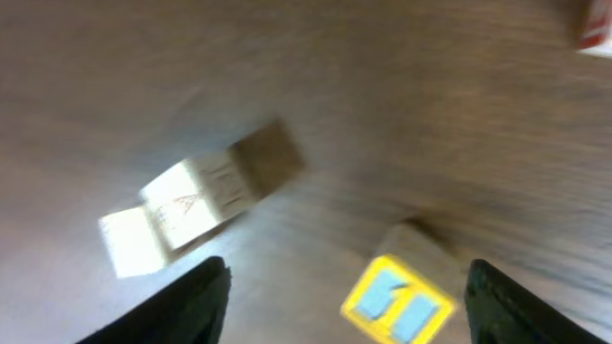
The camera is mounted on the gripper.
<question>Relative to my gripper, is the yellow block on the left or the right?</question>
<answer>Right.</answer>
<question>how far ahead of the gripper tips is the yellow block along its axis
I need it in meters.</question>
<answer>0.018 m.</answer>
